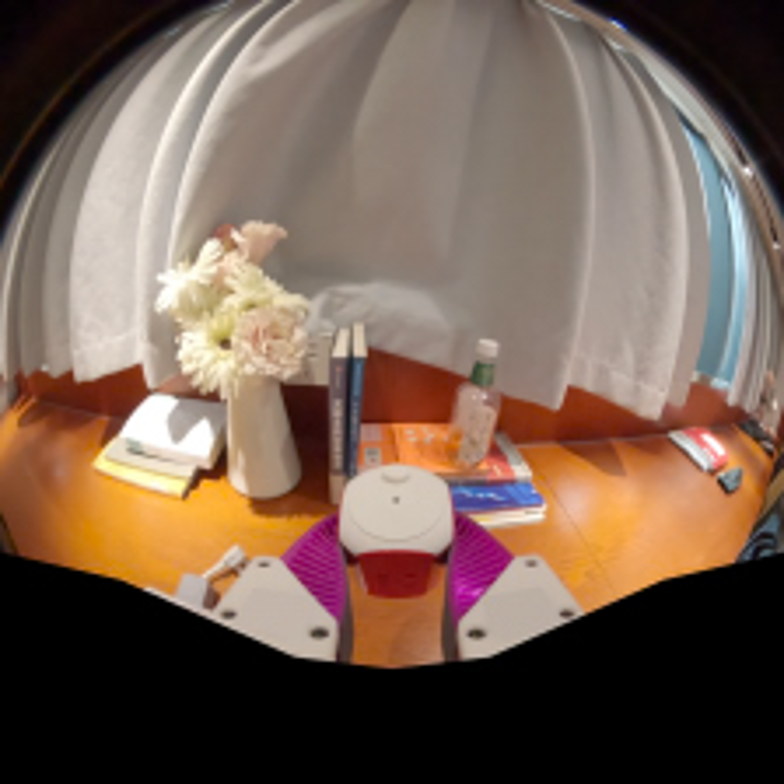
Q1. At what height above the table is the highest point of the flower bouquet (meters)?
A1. Roughly 0.382m

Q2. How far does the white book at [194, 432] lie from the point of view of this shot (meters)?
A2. Roughly 0.451m

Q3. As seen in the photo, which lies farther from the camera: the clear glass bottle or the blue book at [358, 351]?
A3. The clear glass bottle

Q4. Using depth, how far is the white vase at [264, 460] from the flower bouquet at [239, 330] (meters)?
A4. Roughly 0.210m

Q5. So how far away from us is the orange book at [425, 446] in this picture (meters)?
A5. Roughly 0.521m

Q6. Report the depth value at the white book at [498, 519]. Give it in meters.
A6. Roughly 0.420m

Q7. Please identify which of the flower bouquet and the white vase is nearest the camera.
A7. The flower bouquet

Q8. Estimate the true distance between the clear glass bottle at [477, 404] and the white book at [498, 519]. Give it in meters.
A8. Roughly 0.183m

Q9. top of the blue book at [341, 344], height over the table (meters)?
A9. Roughly 0.237m

